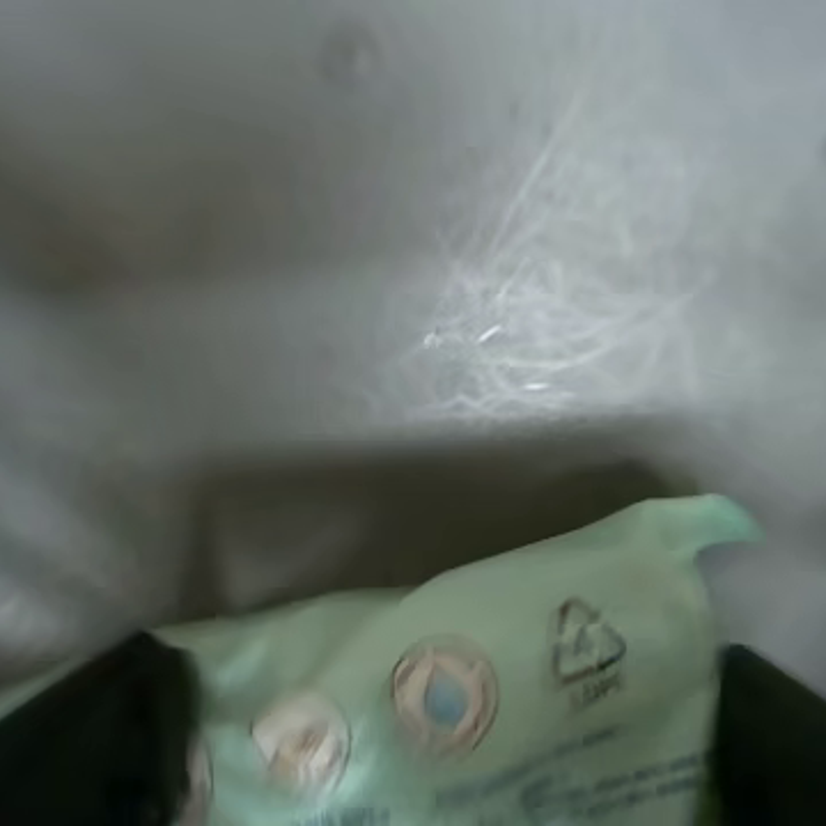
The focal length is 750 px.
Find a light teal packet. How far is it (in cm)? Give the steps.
Position in the image: (489, 698)
Edge pixels: (202, 704), (714, 657)
Size in the image = √((714 - 202)² + (704 - 657)²) = 514 px
Real size ≈ 5.6 cm
Depth = focal length × real size / size in the image = 750 × 5.6 / 514 = 8.2 cm
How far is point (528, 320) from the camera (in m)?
0.095
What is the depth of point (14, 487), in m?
0.094
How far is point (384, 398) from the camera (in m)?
0.095
